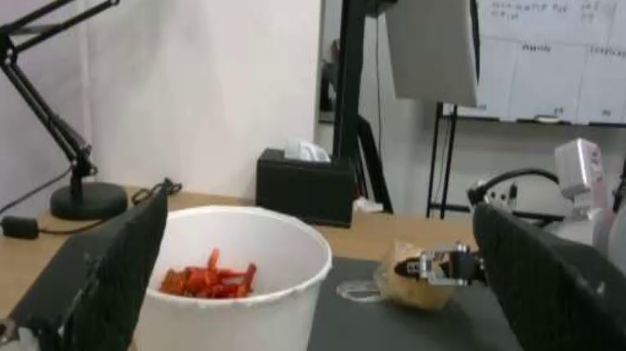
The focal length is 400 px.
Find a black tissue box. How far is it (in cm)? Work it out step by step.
Pixel: (311, 191)
Endpoints: (257, 181), (354, 195)
Apparent span = √((354 − 257)² + (195 − 181)²) = 98 px
Actual span ≈ 19.4 cm
Depth = focal length × actual span / apparent span = 400 × 19.4 / 98 = 79.2 cm
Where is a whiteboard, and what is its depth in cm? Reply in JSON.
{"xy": [579, 1], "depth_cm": 261.5}
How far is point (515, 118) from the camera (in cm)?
279.5
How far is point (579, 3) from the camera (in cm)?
261.7
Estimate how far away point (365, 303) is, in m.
0.551
